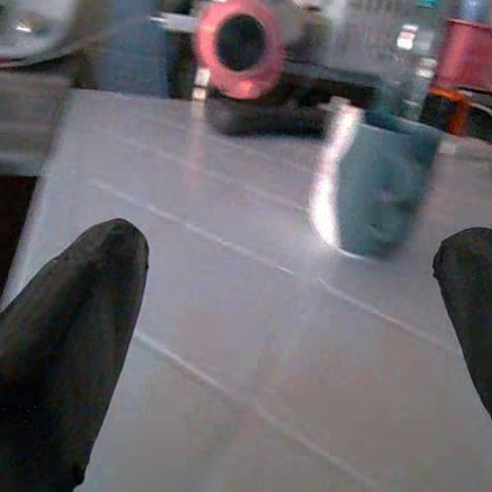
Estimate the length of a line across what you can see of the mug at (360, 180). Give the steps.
Actual size ≈ 6.4 cm
Endpoints: (320, 168), (422, 199)
Apparent size = sqrt((422 - 320)^2 + (199 - 168)^2) = 107 px
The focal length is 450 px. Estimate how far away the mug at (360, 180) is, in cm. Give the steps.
Distance = focal length * actual size / apparent size = 450 * 6.4 / 107 = 26.9 cm
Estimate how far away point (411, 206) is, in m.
0.27
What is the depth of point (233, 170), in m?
0.44
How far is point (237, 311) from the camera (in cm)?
23.3
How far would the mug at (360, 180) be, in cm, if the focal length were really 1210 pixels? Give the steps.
Distance = focal length * actual size / apparent size = 1210 * 6.4 / 107 = 72.4 cm
